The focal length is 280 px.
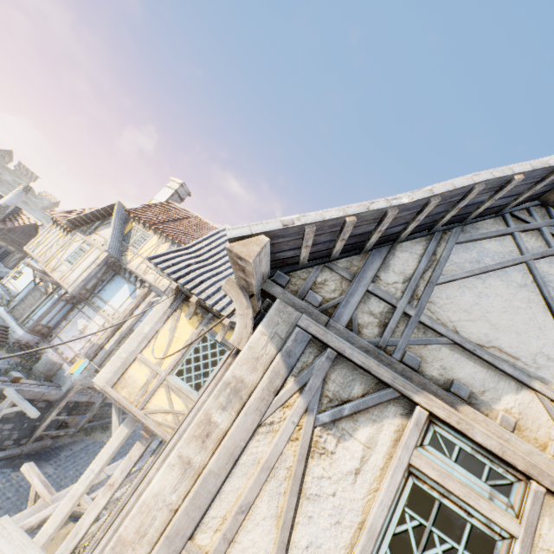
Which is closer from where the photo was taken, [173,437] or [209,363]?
[173,437]

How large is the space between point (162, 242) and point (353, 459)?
1733 centimetres

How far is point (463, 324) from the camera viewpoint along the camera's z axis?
2809mm

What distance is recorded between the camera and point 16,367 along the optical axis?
13266 millimetres

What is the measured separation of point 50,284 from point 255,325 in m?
19.3

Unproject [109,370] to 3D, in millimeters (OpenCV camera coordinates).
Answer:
(-4084, 2269, 6754)

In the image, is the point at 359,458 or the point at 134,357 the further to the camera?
the point at 134,357

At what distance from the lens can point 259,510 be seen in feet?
7.01

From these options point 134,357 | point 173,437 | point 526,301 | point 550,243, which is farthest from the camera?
point 134,357

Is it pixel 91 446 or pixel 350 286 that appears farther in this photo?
pixel 91 446

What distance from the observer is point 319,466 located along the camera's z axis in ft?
7.38

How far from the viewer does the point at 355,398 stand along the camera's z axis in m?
2.43

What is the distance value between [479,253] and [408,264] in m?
0.85

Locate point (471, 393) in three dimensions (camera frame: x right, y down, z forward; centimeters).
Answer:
(181, 108, 258)

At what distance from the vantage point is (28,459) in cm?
1327

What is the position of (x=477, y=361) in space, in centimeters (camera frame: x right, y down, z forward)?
(194, 82, 268)

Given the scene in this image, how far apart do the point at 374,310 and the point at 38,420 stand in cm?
1809

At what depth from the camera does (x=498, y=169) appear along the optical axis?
243 cm

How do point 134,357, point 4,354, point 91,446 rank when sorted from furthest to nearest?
1. point 91,446
2. point 4,354
3. point 134,357

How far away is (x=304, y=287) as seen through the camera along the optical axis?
290 centimetres

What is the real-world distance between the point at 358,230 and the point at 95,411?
66.0ft

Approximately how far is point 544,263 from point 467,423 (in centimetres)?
207

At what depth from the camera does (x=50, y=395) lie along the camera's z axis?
13.6 metres
